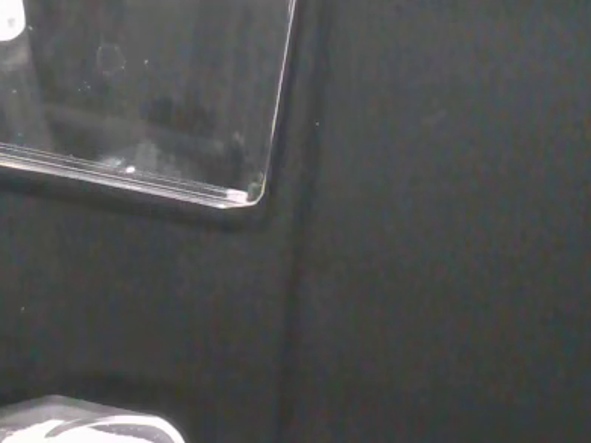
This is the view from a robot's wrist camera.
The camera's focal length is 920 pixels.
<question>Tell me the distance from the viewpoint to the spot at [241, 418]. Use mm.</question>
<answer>303 millimetres, roughly.</answer>
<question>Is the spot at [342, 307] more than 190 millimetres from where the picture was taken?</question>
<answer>yes</answer>
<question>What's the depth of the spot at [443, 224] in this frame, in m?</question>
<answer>Somewhere near 0.335 metres.</answer>
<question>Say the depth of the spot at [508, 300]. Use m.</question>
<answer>Around 0.333 metres.</answer>
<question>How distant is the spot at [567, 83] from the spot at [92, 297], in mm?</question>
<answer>Looks like 197 millimetres.</answer>
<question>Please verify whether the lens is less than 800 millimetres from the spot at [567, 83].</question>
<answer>yes</answer>
